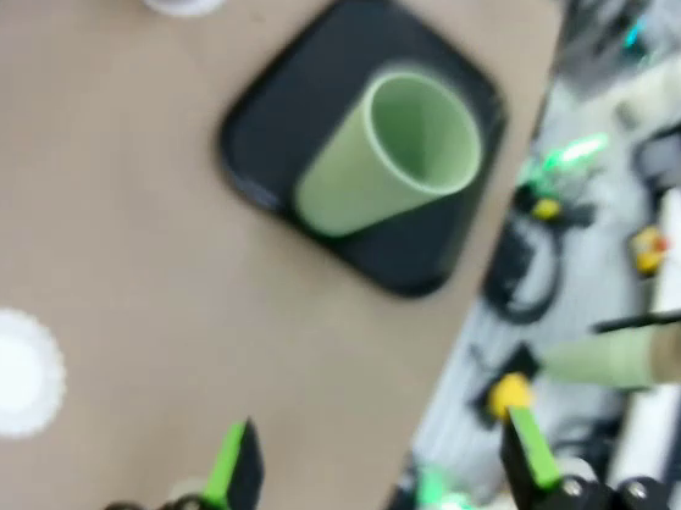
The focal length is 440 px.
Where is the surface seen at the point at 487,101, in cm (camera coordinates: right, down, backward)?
(19.0, -20.0, -53.5)

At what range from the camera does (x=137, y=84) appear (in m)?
0.359

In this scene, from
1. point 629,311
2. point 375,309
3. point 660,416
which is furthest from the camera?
point 629,311

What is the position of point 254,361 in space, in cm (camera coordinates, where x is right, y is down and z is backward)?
(-7.2, 8.8, -35.8)

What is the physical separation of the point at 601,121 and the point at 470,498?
26.91 inches

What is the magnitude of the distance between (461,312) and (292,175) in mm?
221

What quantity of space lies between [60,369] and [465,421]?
519mm

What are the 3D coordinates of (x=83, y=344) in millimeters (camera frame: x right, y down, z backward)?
(-202, 68, -305)

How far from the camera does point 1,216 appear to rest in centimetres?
29.2

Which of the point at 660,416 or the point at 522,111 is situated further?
the point at 660,416

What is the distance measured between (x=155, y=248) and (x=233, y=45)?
21.9 centimetres

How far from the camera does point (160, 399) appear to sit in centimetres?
32.1

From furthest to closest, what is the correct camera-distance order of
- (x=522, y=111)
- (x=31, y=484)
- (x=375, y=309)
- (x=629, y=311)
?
(x=629, y=311) > (x=522, y=111) > (x=375, y=309) > (x=31, y=484)

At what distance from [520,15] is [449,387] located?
0.620m

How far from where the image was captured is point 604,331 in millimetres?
609

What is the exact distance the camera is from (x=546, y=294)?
709mm

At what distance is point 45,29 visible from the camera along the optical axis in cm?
32.7

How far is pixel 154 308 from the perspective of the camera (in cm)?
33.4

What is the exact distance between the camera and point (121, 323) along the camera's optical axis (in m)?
0.321

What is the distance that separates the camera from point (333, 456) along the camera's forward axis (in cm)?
36.6

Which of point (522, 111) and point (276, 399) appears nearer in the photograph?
point (276, 399)

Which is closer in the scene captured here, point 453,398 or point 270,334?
point 270,334

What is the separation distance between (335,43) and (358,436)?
0.405 metres
